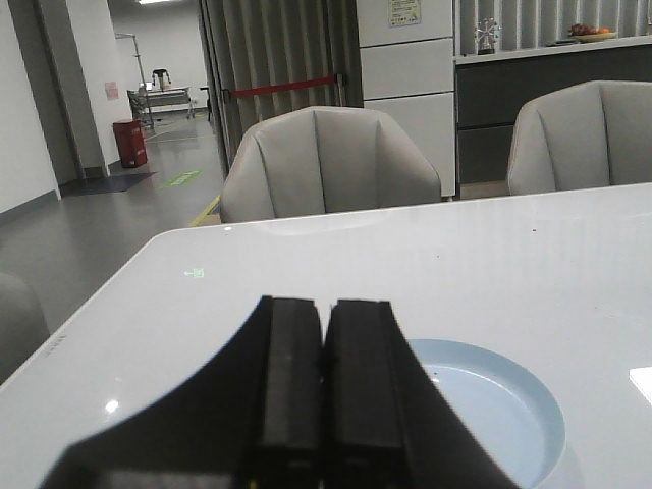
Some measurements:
Q1. Which lies at a shorter distance from the camera: the plate located at (x=500, y=406) or the point at (x=399, y=423)?
A1. the point at (x=399, y=423)

Q2. How much greater is the camera distance to the point at (x=269, y=217) than to the point at (x=204, y=241)? Say it as you would aloud.
A2. eleven inches

Q3. Estimate how far from the lens the point at (x=270, y=129) is. Say it as you would aloud.
A3. forty-five inches

Q4. Compute the norm of the vector from the plate located at (x=500, y=406) to the point at (x=270, y=129). Say it as you would aloud.
A4. thirty-four inches

Q5. Length of the straight line joining the point at (x=399, y=423) and the point at (x=269, y=217)? Say it as you would aloud.
A5. forty-one inches

Q6. Can you see whether the point at (x=296, y=192) or the point at (x=455, y=345) is farther from the camera?
A6. the point at (x=296, y=192)

Q7. From the camera, how far is the point at (x=319, y=355)? Say it as you would aloud.
A7. four inches

